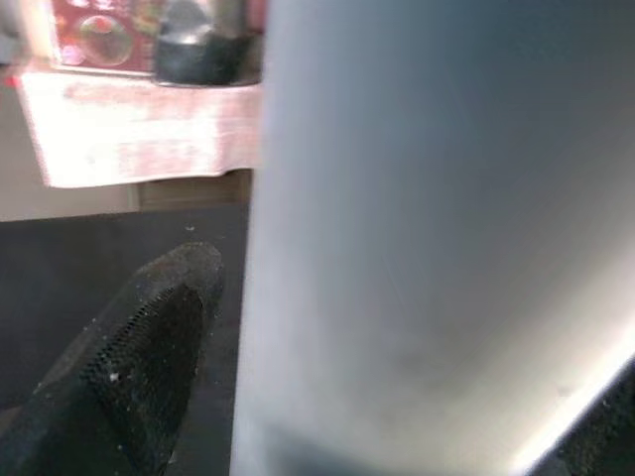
Query: Which sits further from the lens, point (592, 30) or point (134, 415)?
Result: point (134, 415)
Query: the depth at point (198, 258), in m?
Result: 0.091
Query: How far is point (584, 346) from where the picture was taken, in m?
Result: 0.052
Query: Is point (316, 458) less than 0.03 m from the camera? Return a boolean.
Result: False
Query: Quick sanity check: point (154, 390) more than 0.16 m out from the camera? Return a boolean.
Result: False
Query: How far away from the viewer does point (287, 438) sit, in m?
Result: 0.066
